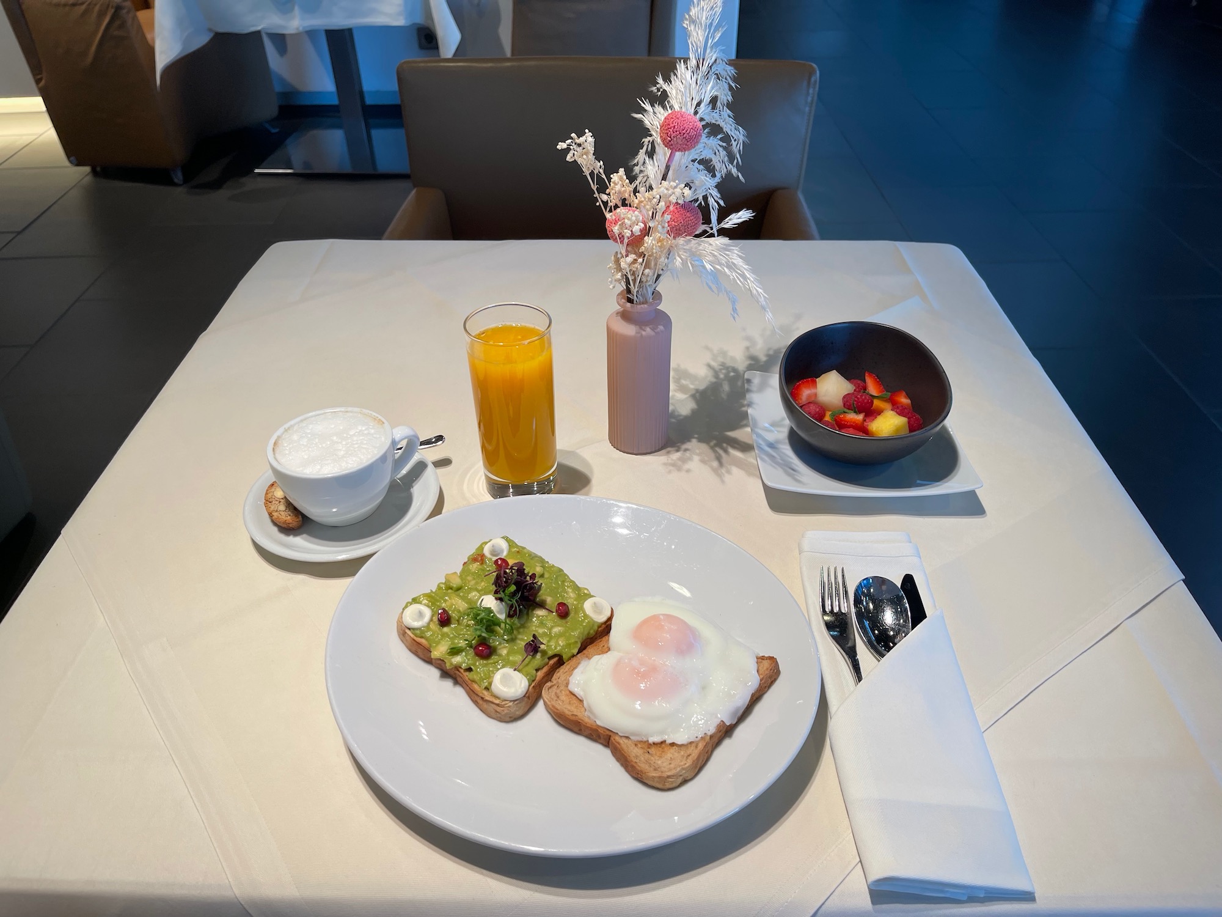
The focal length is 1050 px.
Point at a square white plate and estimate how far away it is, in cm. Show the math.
Pixel: (843, 477)
Edges: (753, 435), (977, 486)
Span in pixels = √((977 - 753)² + (486 - 435)²) = 230 px
True span ≈ 17.2 cm
Distance = focal length × true span / span in pixels = 1050 × 17.2 / 230 = 78.5 cm
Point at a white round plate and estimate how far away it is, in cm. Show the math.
Pixel: (535, 748)
Edges: (330, 697), (817, 667)
Span in pixels = √((817 - 330)² + (697 - 667)²) = 488 px
True span ≈ 28.0 cm
Distance = focal length × true span / span in pixels = 1050 × 28.0 / 488 = 60.2 cm
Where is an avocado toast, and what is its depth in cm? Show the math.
Pixel: (503, 625)
Edges: (401, 639), (608, 610)
Span in pixels = √((608 - 401)² + (639 - 610)²) = 209 px
True span ≈ 12.8 cm
Distance = focal length × true span / span in pixels = 1050 × 12.8 / 209 = 64.3 cm
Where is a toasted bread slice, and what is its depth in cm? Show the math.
Pixel: (638, 751)
Edges: (547, 711), (723, 736)
Span in pixels = √((723 - 547)² + (736 - 711)²) = 178 px
True span ≈ 9.7 cm
Distance = focal length × true span / span in pixels = 1050 × 9.7 / 178 = 57.2 cm
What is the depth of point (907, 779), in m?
0.575
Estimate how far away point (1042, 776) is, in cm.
59.1
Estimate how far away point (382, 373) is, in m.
0.904
